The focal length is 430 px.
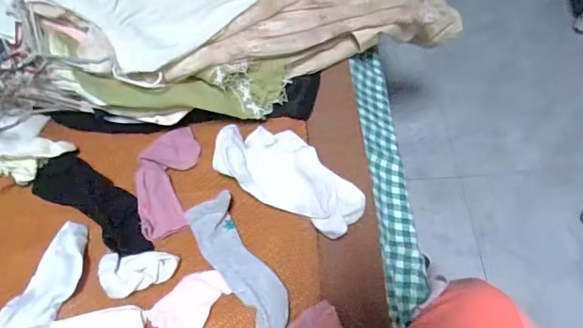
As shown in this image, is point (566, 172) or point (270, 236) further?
point (566, 172)

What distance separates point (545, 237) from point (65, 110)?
1.12 m

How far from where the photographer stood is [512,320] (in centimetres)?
46.9

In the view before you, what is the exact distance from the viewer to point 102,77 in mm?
563

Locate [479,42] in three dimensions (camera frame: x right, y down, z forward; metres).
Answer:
(0.641, -0.413, 1.480)

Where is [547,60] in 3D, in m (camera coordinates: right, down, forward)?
(0.814, -0.329, 1.383)

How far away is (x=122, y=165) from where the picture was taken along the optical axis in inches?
24.67

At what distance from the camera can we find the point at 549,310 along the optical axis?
106.0cm

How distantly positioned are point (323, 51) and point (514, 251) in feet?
2.64

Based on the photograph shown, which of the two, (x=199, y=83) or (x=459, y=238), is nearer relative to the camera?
(x=199, y=83)

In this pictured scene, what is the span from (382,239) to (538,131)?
0.95 metres

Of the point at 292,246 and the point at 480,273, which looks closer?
the point at 292,246

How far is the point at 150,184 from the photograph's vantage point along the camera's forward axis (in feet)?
1.94

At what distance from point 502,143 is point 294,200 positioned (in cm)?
98.7

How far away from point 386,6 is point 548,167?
0.83 meters

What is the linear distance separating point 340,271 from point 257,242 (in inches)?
4.38

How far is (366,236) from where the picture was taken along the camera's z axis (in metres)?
0.54

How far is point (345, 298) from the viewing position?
52.0 cm

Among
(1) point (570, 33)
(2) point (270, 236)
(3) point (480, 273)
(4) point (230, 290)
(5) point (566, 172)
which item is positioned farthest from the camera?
(1) point (570, 33)

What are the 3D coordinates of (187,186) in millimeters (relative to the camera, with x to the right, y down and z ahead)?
(-144, 31, 600)

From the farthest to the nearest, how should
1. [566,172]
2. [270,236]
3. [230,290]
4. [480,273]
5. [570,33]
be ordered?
[570,33]
[566,172]
[480,273]
[270,236]
[230,290]

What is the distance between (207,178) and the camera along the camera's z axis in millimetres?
608

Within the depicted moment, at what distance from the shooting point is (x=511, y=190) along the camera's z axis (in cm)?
115.2
